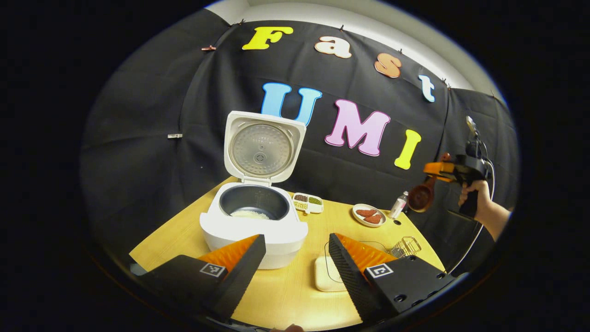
**How far is the spot at [282, 264] located from the spot at [205, 169]?
[1] 50.5 cm [2] 130.2 cm [3] 81.1 cm**
3

**At what distance from the camera does the spot at [233, 246] appear?
[1] 5.0 cm [2] 10.9 cm [3] 7.4 cm [4] 16.0 cm**
2

**Please report the distance between the lens and the spot at [282, 264].
[1] 41.8 cm [2] 62.3 cm [3] 28.0 cm**
3

**How much farther away does the spot at [205, 169] sit than the spot at [389, 98]?
[1] 12.0 cm [2] 19.0 cm**
2

**Is the spot at [287, 251] further back in the scene than the spot at [211, 91]?
[1] Yes [2] No**
2

